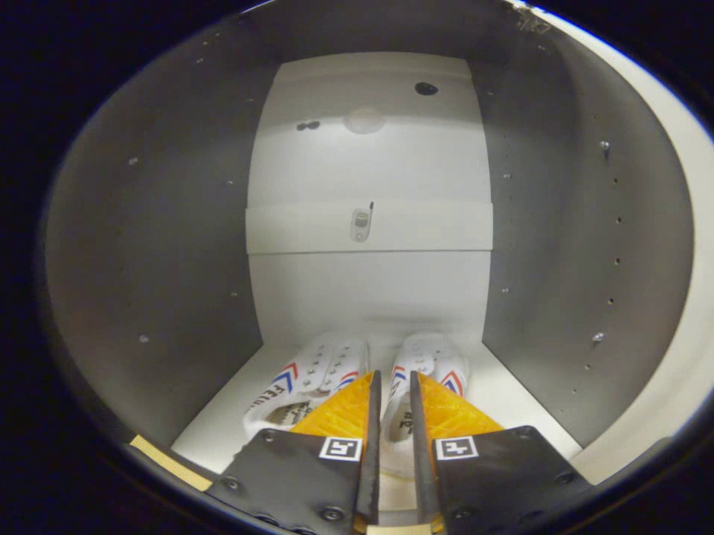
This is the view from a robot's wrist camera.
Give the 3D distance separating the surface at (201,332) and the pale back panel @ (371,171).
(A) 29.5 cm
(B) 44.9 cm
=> A
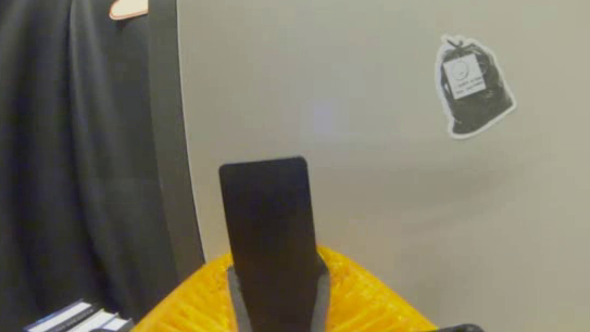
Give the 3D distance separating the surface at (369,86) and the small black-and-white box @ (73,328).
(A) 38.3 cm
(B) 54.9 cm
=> B
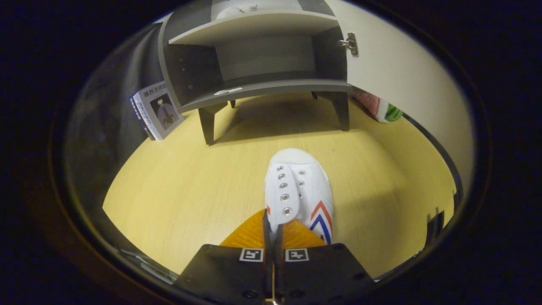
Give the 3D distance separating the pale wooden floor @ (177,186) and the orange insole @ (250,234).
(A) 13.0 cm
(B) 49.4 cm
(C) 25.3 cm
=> C
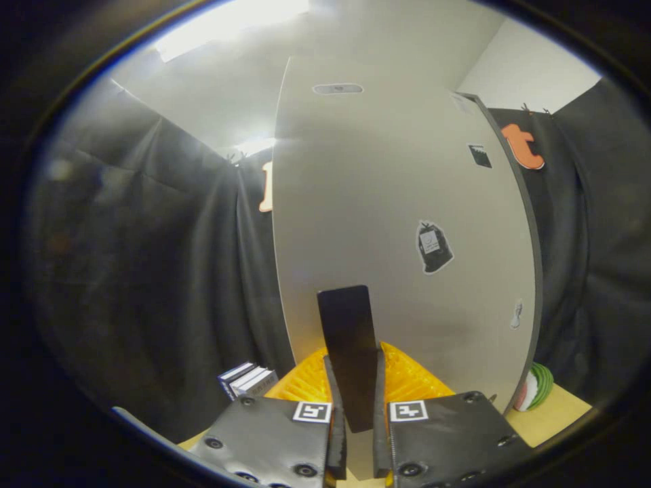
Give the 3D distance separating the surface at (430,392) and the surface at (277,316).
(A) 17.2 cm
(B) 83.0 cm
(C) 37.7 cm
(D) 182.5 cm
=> B
